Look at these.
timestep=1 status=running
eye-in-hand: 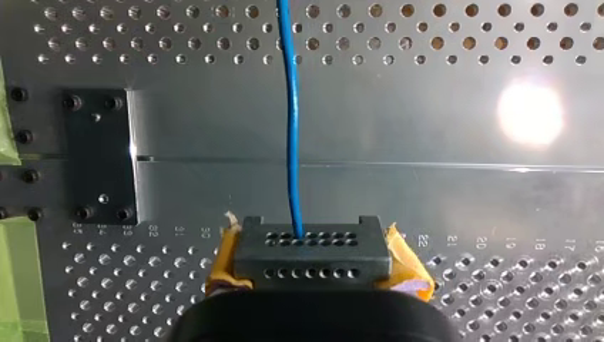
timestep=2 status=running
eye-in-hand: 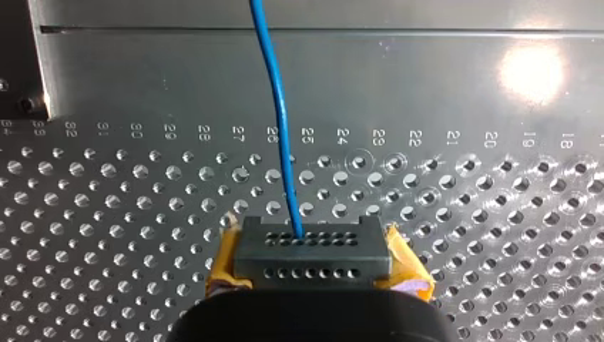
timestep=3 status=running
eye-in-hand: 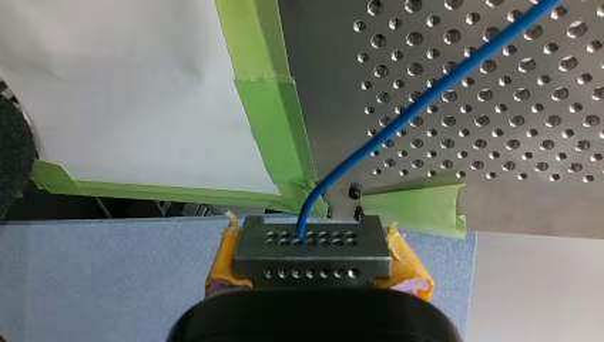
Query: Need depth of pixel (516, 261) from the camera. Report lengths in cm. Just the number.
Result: 60.2
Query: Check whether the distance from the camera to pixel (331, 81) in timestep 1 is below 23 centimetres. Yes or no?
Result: no
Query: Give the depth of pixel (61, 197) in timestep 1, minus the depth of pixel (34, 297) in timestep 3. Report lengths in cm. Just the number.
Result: -20.4
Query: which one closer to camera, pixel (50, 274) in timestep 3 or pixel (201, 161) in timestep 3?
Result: pixel (201, 161) in timestep 3
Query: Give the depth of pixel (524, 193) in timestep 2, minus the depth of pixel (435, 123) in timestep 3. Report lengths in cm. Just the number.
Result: -4.4
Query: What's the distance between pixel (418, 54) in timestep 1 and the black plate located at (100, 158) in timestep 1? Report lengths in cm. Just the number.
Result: 23.4
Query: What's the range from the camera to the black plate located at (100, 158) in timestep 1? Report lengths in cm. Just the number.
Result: 31.3
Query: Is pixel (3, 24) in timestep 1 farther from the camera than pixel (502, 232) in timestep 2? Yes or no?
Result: yes
